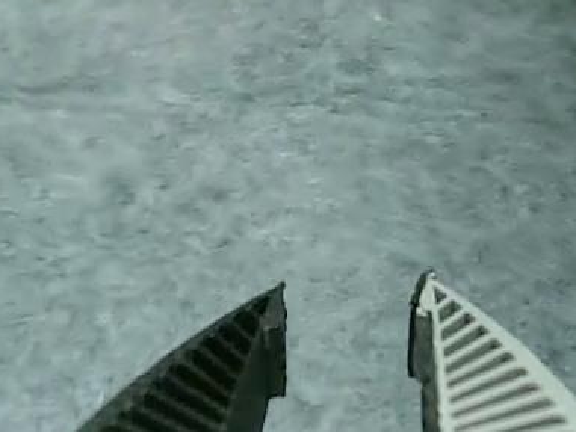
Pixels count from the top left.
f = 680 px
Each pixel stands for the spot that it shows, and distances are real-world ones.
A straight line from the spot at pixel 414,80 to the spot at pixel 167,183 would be 3 inches long.
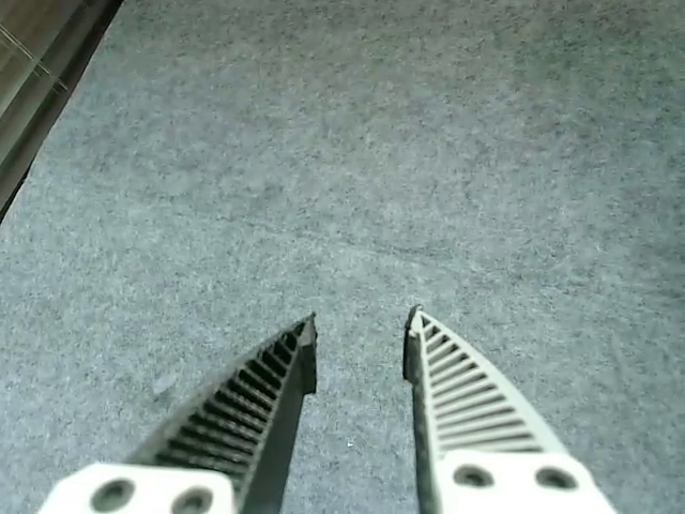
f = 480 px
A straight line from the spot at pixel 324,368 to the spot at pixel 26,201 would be 13 inches long.
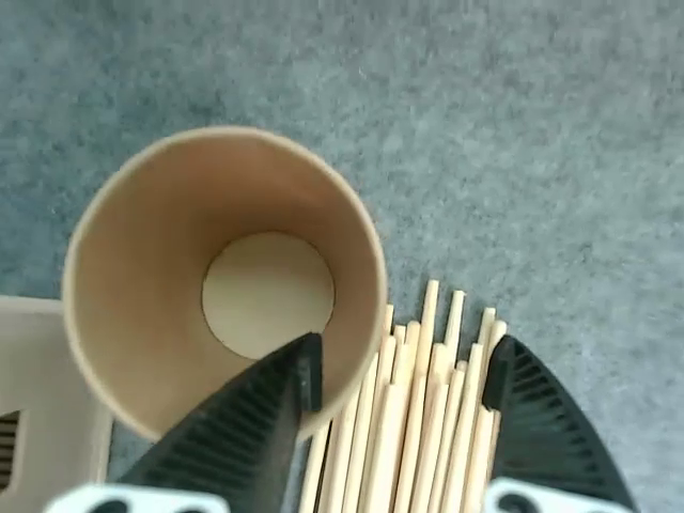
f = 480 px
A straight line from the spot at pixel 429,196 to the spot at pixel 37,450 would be 6 inches long.
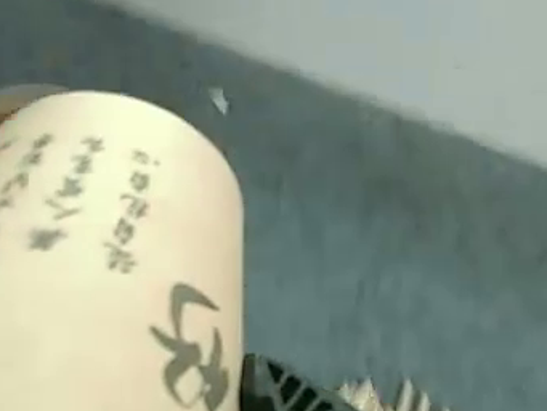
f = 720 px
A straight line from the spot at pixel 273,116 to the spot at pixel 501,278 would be 7 inches long.
